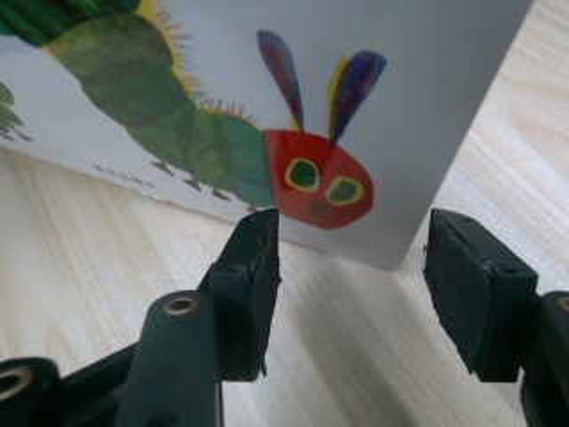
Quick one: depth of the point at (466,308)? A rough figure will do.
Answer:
7 centimetres.
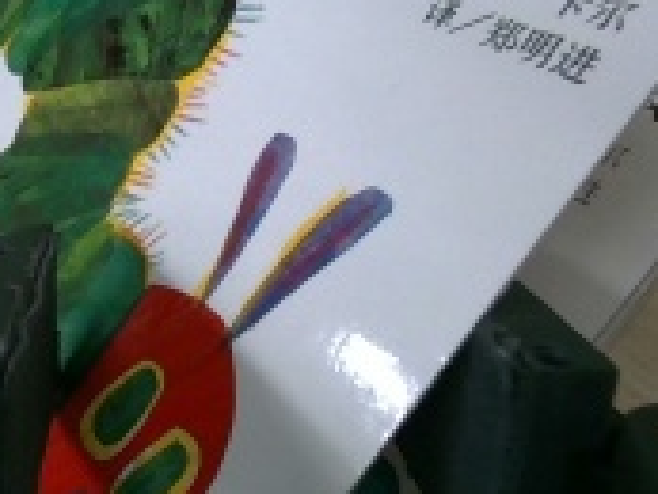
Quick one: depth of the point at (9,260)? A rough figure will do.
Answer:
9 centimetres.
